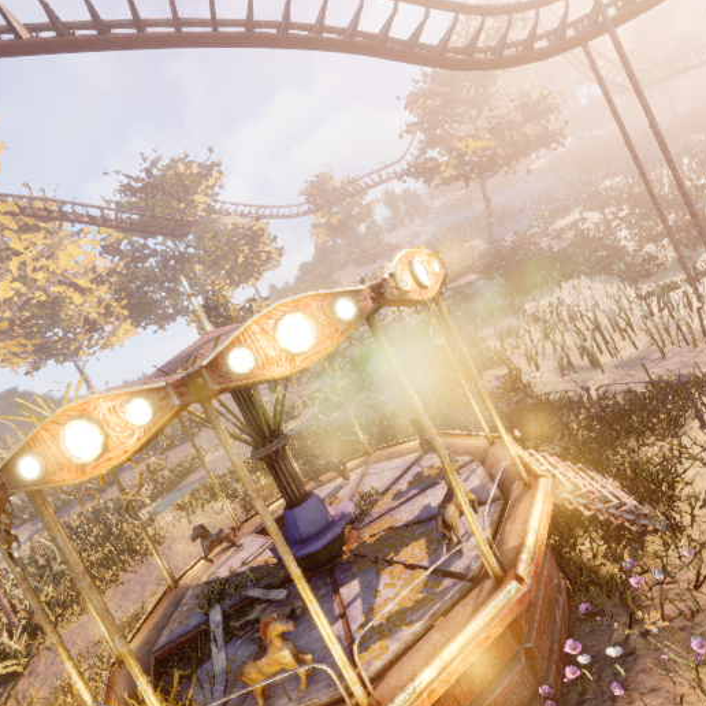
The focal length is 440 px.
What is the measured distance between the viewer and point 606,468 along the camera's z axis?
836 cm

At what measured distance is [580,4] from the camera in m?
57.2

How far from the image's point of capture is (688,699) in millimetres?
4697

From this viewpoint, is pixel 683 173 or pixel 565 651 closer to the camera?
pixel 565 651

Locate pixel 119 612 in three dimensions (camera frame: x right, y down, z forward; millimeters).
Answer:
(-5909, 6538, 10958)

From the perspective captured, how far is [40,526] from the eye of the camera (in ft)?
81.9

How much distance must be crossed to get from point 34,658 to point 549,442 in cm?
1360

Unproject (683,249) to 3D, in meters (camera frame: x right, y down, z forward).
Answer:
(14.26, -4.48, 19.34)

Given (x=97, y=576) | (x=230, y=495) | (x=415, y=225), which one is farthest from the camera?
(x=415, y=225)

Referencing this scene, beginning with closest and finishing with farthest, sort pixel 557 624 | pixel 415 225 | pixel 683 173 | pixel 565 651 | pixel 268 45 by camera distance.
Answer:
pixel 565 651
pixel 557 624
pixel 268 45
pixel 683 173
pixel 415 225

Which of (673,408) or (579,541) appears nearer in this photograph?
(579,541)

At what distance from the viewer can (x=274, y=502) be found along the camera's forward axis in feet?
37.1

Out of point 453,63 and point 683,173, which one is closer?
point 453,63

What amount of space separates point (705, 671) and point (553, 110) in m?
33.1

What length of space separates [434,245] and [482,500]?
44.5 m

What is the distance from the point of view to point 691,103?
5861 centimetres

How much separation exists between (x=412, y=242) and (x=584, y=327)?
41.5m

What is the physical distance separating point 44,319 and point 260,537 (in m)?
40.3

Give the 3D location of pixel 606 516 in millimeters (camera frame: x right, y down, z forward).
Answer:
(3790, 2449, 6716)

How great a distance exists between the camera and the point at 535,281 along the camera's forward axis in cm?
2509

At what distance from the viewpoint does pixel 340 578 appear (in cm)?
678

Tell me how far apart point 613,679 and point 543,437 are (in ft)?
21.2

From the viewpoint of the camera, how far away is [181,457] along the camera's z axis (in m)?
26.1
